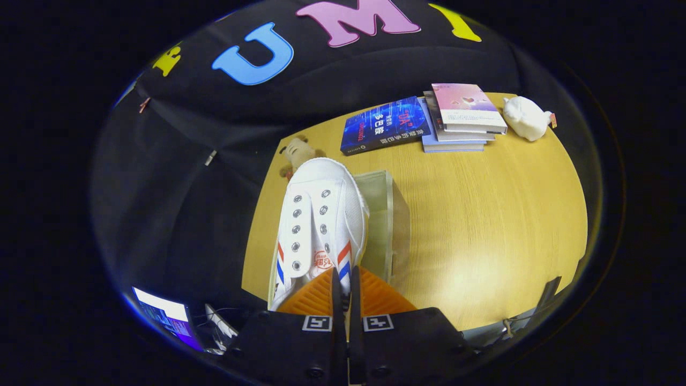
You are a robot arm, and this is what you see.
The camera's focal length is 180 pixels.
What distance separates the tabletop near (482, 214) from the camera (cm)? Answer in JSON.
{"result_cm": 28.3}

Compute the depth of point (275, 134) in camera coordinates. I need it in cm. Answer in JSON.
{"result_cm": 84.2}

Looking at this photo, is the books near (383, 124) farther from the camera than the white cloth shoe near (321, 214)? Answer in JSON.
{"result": true}

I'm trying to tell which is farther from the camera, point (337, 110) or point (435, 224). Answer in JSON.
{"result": "point (337, 110)"}

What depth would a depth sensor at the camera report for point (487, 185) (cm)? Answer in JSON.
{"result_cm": 29.9}

